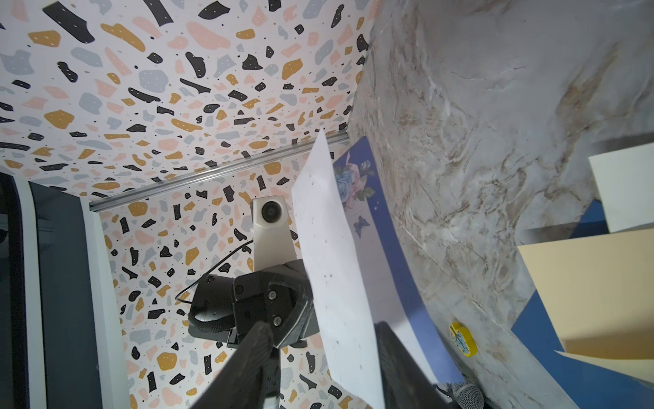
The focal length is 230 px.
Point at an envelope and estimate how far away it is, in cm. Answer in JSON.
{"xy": [591, 274], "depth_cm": 20.4}
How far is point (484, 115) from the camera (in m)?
0.284
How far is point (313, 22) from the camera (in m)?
0.454
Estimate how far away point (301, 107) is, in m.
0.687
